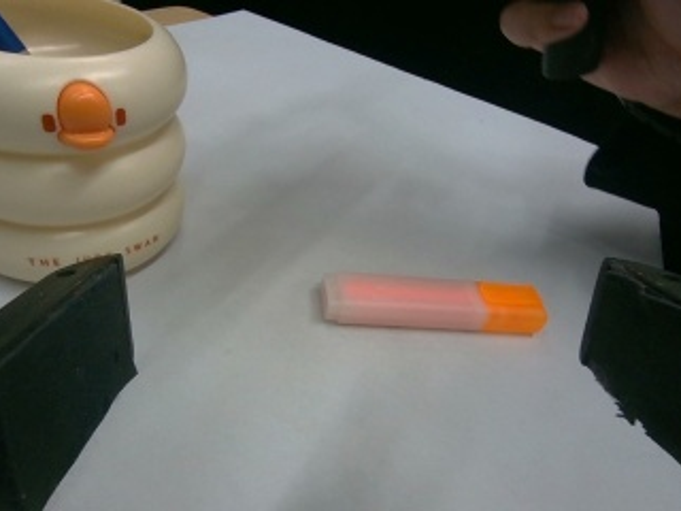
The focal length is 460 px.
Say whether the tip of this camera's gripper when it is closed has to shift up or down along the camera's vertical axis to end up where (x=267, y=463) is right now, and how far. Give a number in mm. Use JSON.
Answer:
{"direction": "down", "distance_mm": 67}

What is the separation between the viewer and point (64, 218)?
0.17m

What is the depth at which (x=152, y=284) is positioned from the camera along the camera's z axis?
211 mm

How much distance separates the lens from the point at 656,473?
7.94 inches

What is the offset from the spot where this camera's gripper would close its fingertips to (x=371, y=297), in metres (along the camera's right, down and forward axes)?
(0.012, 0.012, 0.107)

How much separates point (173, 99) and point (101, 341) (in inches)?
5.18

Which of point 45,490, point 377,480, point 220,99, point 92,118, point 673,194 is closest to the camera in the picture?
point 45,490

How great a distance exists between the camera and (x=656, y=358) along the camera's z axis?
7.5cm

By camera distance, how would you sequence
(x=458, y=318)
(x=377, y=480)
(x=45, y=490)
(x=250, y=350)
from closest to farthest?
(x=45, y=490) → (x=377, y=480) → (x=250, y=350) → (x=458, y=318)

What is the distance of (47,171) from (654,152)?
12.14 inches

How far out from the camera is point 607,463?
20.0cm

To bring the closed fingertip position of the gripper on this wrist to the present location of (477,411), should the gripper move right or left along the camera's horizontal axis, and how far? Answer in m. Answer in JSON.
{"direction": "right", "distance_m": 0.056}

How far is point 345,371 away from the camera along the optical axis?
0.661 feet

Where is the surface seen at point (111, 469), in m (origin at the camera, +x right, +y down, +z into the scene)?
(-0.076, 0.071, 0.148)

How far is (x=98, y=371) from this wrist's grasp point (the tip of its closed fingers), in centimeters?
5.9

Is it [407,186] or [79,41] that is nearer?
[79,41]

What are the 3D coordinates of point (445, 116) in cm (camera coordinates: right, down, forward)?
(10.1, -13.5, 45.5)

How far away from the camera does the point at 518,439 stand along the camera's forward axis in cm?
19.7

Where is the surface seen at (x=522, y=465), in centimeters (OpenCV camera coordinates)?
(7.3, 8.4, 18.9)

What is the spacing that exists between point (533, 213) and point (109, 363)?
32.9 cm

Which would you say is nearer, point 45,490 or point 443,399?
point 45,490

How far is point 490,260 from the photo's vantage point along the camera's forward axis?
29.1 cm

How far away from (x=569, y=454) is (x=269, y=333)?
0.14 meters

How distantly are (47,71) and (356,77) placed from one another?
0.38m

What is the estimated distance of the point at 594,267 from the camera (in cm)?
31.4

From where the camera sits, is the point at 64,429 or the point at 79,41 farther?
the point at 79,41

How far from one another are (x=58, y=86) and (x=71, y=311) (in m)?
0.11
